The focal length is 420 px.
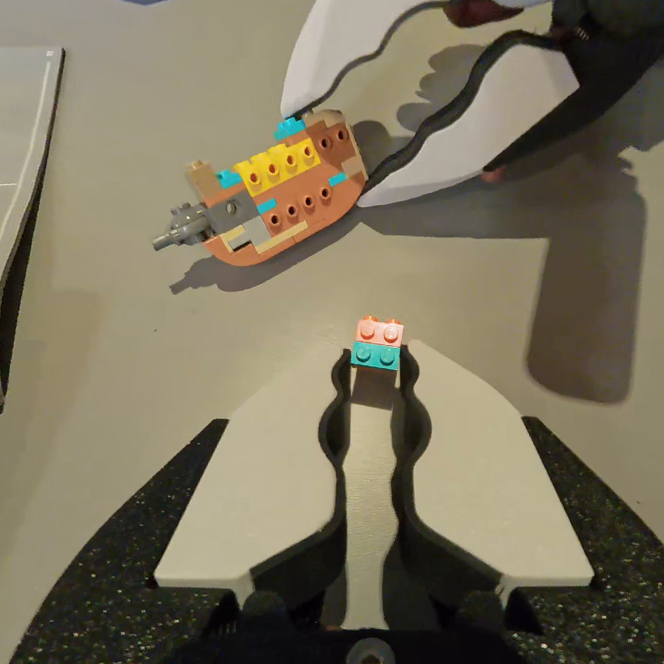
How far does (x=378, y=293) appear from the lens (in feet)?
0.599

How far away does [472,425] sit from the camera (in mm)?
88

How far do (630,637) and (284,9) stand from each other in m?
0.325

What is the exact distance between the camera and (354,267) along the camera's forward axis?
0.189 metres

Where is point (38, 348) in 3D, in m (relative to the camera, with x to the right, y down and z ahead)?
(-0.110, 0.008, 0.174)

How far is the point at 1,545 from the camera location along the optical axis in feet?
0.461

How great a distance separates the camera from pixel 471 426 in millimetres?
87

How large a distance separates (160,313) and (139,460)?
5.9 centimetres

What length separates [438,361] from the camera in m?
0.113

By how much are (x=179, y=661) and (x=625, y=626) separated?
0.190 feet

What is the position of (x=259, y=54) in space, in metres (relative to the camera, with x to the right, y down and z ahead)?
(-0.037, -0.148, 0.254)

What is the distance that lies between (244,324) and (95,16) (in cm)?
21.1

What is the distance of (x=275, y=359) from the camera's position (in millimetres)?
169

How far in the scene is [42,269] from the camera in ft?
0.626

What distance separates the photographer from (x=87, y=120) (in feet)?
0.756

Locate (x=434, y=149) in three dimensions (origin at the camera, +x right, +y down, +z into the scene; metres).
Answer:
(0.041, -0.069, 0.168)
